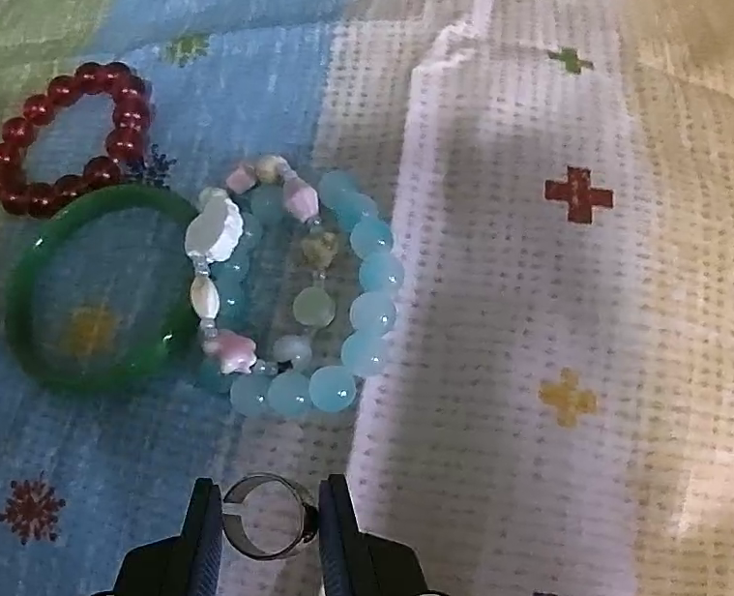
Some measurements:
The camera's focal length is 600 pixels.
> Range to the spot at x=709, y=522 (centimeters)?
Approx. 13 centimeters.
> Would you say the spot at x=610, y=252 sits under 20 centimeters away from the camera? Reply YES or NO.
YES.
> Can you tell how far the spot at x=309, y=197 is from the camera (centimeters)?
Approx. 16 centimeters.
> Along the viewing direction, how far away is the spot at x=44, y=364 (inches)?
Approx. 6 inches.
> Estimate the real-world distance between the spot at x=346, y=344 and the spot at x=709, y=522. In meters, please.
Approx. 0.11 meters.
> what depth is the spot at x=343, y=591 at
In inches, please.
Approx. 3 inches.
